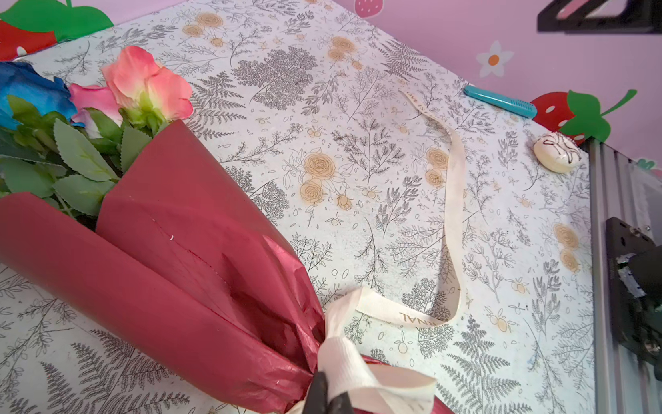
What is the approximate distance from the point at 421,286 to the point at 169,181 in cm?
25.4

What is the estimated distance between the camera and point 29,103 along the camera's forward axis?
20.7 cm

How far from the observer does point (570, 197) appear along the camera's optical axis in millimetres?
428

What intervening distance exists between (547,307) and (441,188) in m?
0.18

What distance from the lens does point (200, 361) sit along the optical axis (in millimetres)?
158

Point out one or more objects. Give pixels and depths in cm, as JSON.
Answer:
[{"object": "cream lettered ribbon", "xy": [454, 212], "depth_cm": 35.0}]

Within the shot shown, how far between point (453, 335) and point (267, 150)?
0.28m

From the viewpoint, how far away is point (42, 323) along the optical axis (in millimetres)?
189

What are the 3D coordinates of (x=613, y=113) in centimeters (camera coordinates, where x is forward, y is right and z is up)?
(51.2, 52.1, 15.8)

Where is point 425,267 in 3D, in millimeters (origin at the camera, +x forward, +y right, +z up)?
(294, 104, -64)

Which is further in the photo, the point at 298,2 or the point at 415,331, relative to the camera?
the point at 298,2

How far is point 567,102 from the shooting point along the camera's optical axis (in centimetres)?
53.7

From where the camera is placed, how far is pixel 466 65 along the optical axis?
58.8 centimetres

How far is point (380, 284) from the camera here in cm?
27.0

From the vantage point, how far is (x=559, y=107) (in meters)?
0.55

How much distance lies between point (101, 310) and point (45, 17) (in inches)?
15.33

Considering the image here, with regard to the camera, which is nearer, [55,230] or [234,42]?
[55,230]

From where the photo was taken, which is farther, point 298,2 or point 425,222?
point 298,2
